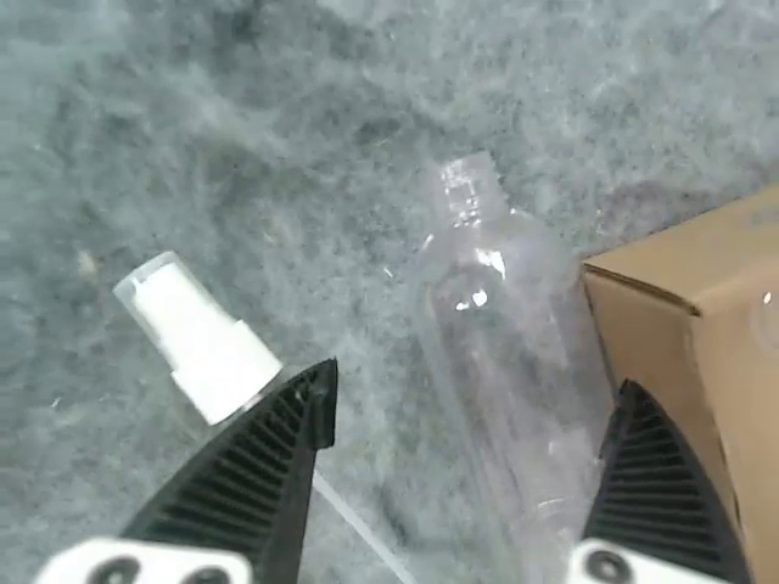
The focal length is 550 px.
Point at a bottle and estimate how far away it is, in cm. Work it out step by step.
Position in the image: (506, 329)
Edge pixels: (437, 390), (598, 345)
Size in the image = sqrt((598 - 437)**2 + (390 - 345)**2) = 167 px
Physical size ~ 5.0 cm
Depth = focal length * physical size / size in the image = 550 * 5.0 / 167 = 16.5 cm
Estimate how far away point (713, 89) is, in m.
0.155
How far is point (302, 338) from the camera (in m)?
0.157
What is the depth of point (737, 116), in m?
0.156
